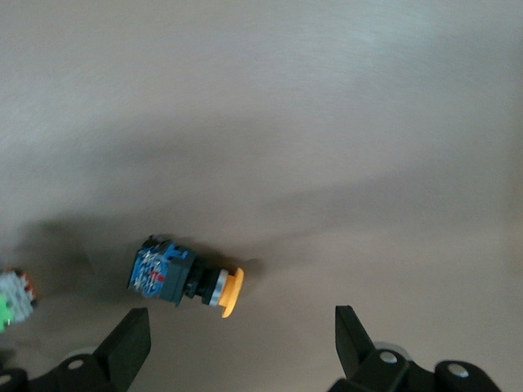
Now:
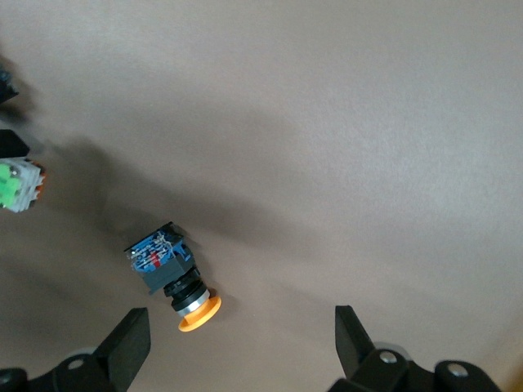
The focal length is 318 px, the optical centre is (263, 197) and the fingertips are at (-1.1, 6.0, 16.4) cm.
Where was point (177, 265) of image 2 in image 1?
[176, 267]
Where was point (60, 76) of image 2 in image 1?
out of view
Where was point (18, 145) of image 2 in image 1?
out of view
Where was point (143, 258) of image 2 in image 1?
[146, 282]
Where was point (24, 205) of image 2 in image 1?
[27, 309]
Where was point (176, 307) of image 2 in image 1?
[206, 301]
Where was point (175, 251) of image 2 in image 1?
[168, 257]
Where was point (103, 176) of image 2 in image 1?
[69, 241]
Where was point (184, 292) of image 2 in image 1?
[202, 286]
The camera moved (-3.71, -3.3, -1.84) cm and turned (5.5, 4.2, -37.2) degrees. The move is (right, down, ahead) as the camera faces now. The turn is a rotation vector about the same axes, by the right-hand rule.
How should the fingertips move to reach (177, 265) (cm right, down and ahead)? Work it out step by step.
In image 1: (176, 267)
Lens distortion: small
With the camera's turn undone = (176, 267) rotated by (-5.5, -4.2, 37.2) degrees = (114, 222)
Disparity in x = 114 − 177 = -63 px
Pixels from centre = 114 − 263 = -149 px
Depth = (focal length × move right − pixels from centre × move ahead) / disparity = (318 × (-3.71) − (-149) × (-1.84)) / (-63) = (-1179.78 − 274.16) / (-63) = -1453.94 / (-63) = 23.1 cm
Right of the camera = (x − centre x) × depth / focal length = (177 − 263) × 23.1 / 318 = -6.2 cm
Down from the camera = (y − centre y) × depth / focal length = (265 − 197) × 23.1 / 318 = 4.9 cm
Offset = (right, down, depth) − fingertips = (-6.2, 4.9, 23.1) − (-1.1, 6.0, 16.4) = (-5.1, -1.1, 6.7) cm
Would the fingertips close on that exact spot? no
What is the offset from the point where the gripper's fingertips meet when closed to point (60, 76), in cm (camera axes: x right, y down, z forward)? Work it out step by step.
In image 1: out of view, so can't triangulate
Estimated depth ≈ 24.0 cm
Right of the camera ≈ -15.5 cm
Down from the camera ≈ -9.3 cm
Offset = (right, down, depth) − fingertips = (-15.5, -9.3, 24.0) − (-1.1, 6.0, 16.4) = (-14.4, -15.3, 7.6) cm
Would the fingertips close on that exact spot? no
